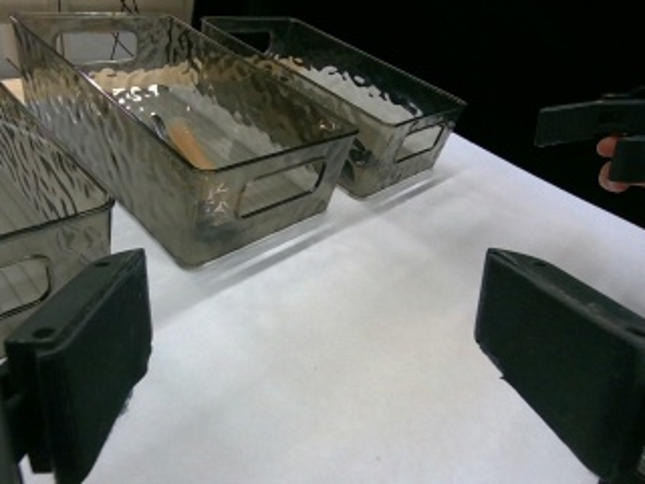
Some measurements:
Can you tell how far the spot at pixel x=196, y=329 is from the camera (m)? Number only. 0.244
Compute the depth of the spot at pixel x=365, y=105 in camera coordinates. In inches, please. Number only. 21.1
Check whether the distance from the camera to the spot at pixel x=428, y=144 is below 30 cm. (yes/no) no
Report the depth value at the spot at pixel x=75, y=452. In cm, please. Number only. 6.0
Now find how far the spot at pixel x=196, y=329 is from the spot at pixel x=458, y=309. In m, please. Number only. 0.190
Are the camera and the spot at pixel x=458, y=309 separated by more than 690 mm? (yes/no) no
